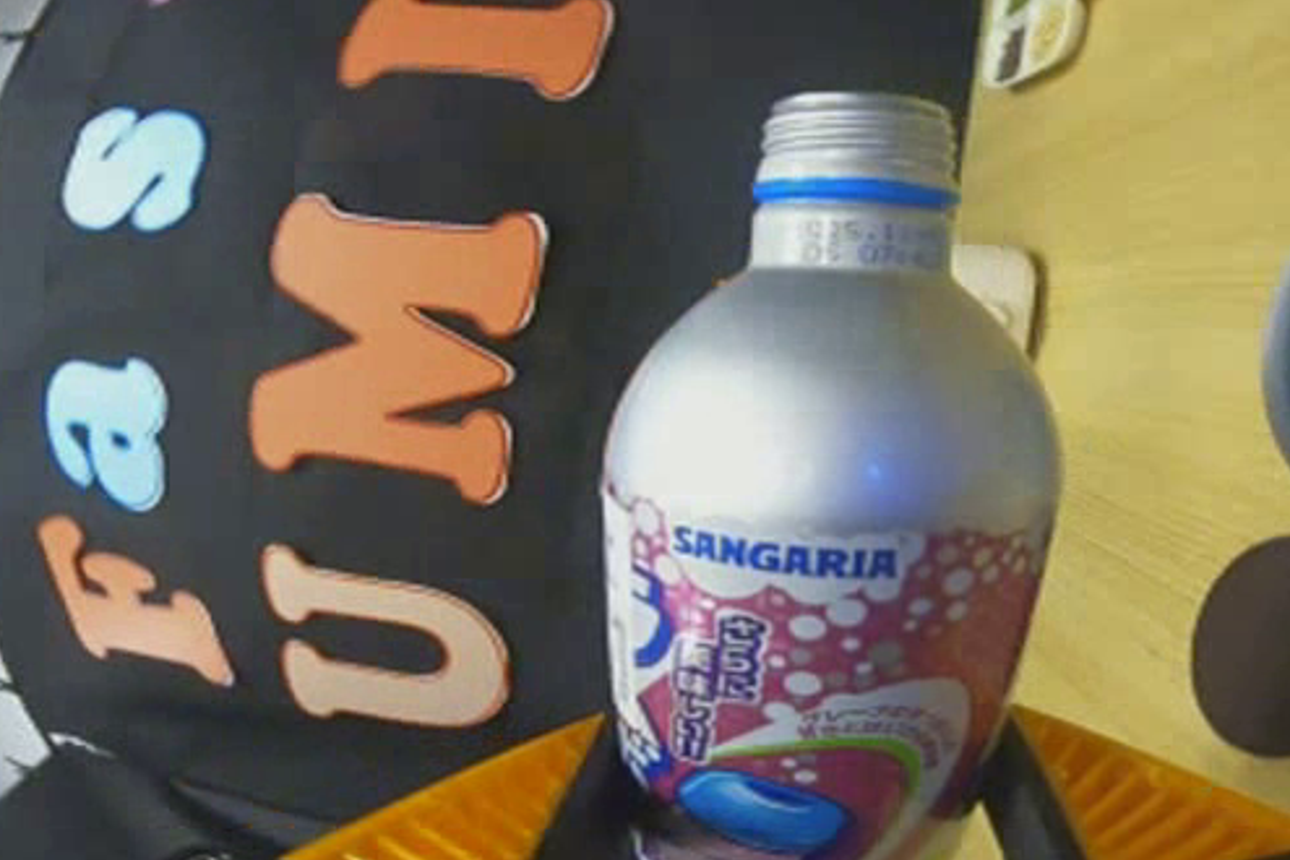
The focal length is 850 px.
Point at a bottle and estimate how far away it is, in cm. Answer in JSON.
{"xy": [827, 452], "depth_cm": 9.5}
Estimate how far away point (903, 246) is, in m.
0.106
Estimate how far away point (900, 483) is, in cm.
9.5
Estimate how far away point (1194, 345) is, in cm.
27.4
